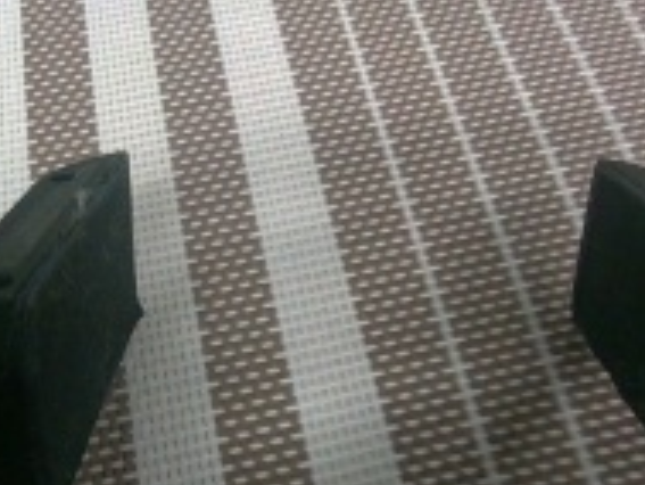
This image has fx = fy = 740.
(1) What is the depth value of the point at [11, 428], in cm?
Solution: ~6.7 cm.
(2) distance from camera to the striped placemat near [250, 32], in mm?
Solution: ~130 mm.
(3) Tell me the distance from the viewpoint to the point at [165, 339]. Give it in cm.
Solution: ~10.7 cm.
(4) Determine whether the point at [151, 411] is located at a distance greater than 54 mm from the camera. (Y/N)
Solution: Y.
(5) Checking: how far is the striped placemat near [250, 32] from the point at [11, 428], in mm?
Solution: ~85 mm.
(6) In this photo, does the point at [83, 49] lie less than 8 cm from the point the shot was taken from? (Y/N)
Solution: N.
